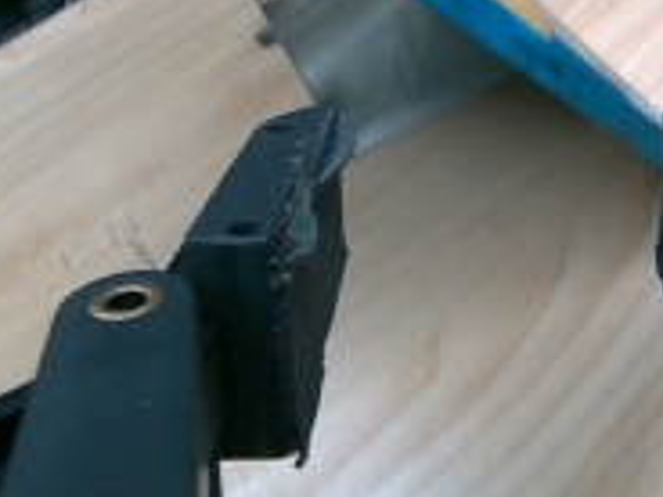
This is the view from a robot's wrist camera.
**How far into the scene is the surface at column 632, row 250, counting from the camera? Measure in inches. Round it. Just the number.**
9

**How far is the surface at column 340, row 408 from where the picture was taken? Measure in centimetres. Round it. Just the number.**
24

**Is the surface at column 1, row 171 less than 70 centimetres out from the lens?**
Yes

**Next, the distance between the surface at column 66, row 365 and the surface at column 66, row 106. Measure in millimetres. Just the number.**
359

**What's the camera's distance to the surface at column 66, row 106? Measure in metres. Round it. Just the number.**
0.40

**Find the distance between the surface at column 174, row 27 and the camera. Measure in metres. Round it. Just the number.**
0.42

